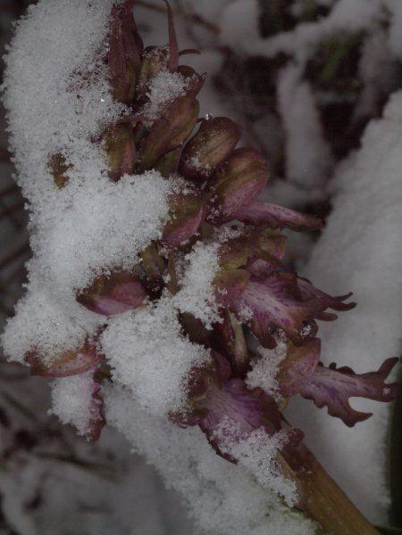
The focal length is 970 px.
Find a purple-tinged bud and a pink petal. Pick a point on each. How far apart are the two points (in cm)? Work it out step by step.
Purple-tinged bud: at (170, 129), depth ~ 20.1 cm
Pink petal: at (347, 388), depth ~ 23.1 cm
Gap across the image ~ 7.1 cm
Depth gap = 23.1 - 20.1 = 3.0 cm
Straight-line distance = sqrt(gap across the image**2 + depth gap**2) = sqrt(7.1**2 + 3.0**2) = 7.7 cm
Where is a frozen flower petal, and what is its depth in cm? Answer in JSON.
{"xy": [277, 217], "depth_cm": 22.8}
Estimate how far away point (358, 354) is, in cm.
27.9
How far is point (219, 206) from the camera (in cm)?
21.6
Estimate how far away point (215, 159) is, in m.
0.21
